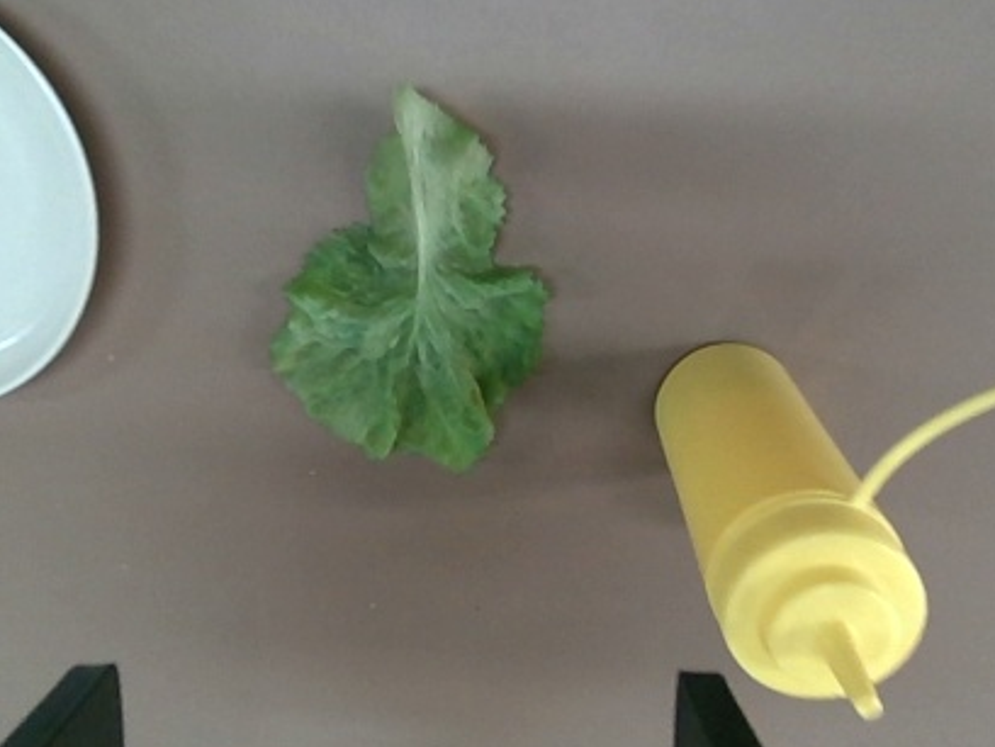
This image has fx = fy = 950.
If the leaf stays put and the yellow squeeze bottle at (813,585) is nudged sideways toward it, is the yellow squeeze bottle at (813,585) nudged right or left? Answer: Left
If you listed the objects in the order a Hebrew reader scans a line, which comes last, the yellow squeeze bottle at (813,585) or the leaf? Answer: The leaf
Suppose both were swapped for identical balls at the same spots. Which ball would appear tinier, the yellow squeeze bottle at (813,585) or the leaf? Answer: The leaf
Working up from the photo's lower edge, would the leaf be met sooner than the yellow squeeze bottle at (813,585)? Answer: No
